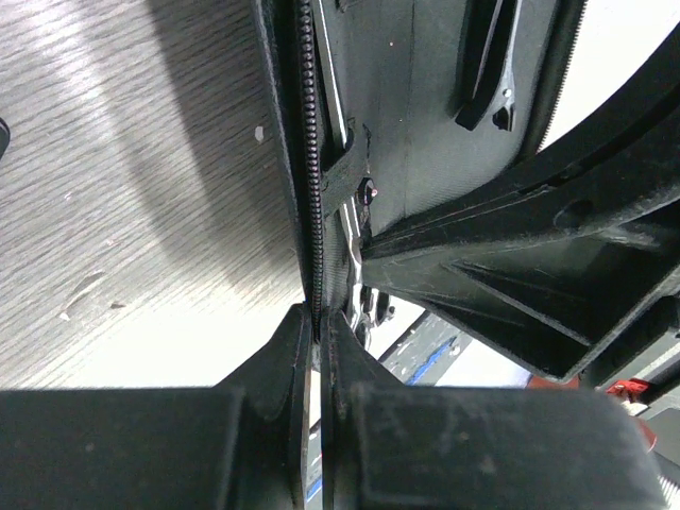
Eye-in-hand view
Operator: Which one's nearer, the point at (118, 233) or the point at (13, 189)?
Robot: Weighing the point at (118, 233) against the point at (13, 189) for camera distance, the nearer is the point at (13, 189).
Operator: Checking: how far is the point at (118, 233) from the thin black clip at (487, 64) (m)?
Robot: In the real scene, the point at (118, 233) and the thin black clip at (487, 64) are separated by 0.171 m, point to point.
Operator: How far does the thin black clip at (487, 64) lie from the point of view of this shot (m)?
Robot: The thin black clip at (487, 64) is at a depth of 0.207 m.
